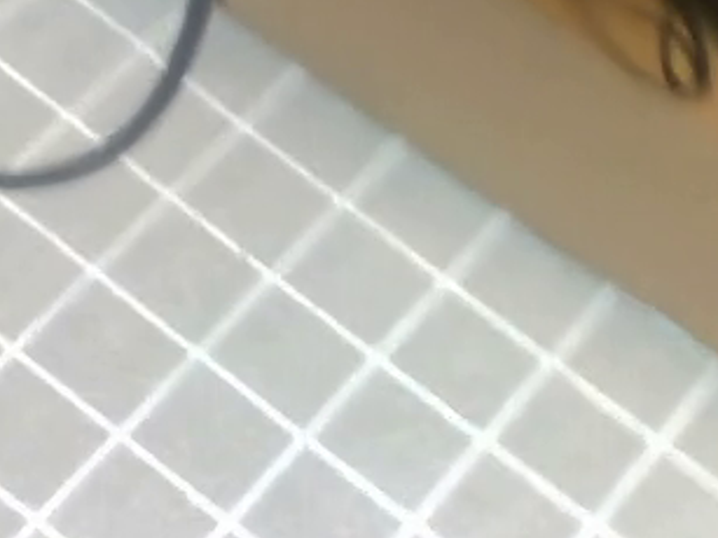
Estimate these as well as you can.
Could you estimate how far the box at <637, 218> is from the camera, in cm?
The box at <637, 218> sits about 44.9 centimetres away.
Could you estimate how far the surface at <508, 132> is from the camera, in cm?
The surface at <508, 132> sits about 45.9 centimetres away.
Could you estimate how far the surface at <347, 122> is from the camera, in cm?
The surface at <347, 122> sits about 53.0 centimetres away.
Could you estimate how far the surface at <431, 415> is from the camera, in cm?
The surface at <431, 415> sits about 48.5 centimetres away.
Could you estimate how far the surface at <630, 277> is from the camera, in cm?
The surface at <630, 277> sits about 48.6 centimetres away.
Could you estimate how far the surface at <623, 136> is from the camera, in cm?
The surface at <623, 136> sits about 41.5 centimetres away.
